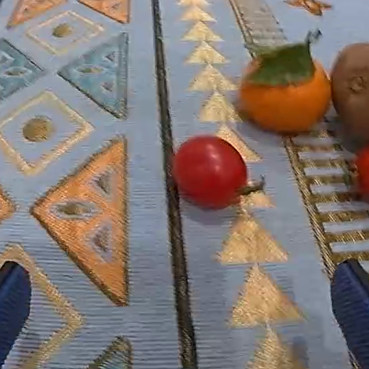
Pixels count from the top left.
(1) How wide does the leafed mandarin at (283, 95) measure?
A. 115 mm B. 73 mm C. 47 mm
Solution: C.
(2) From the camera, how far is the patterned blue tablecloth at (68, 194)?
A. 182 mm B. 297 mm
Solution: A.
